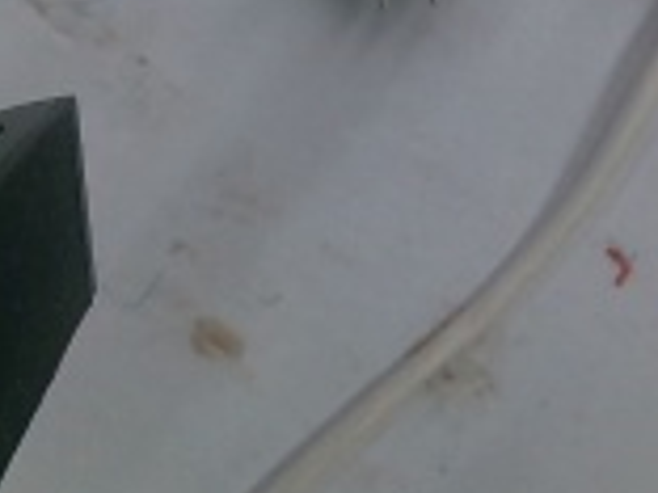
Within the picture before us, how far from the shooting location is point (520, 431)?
26.2 cm

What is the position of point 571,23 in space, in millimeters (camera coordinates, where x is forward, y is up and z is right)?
(234, 59, 64)

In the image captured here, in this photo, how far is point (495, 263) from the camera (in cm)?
25.1

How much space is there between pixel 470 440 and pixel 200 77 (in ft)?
0.412

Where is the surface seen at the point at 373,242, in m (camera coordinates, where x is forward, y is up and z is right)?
(0.251, 0.002, 0.012)

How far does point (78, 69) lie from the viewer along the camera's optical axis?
24.4 cm

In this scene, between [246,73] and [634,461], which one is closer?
[246,73]

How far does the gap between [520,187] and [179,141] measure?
9.3cm

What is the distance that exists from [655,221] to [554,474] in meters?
0.077

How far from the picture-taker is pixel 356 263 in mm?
253

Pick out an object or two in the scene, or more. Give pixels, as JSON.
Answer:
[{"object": "cable", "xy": [542, 250]}]

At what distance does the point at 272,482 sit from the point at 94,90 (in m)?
0.121

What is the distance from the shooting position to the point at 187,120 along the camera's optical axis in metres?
0.246

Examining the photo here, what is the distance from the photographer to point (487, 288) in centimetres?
25.2

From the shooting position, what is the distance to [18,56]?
0.801 feet

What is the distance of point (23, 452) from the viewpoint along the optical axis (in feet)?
0.892
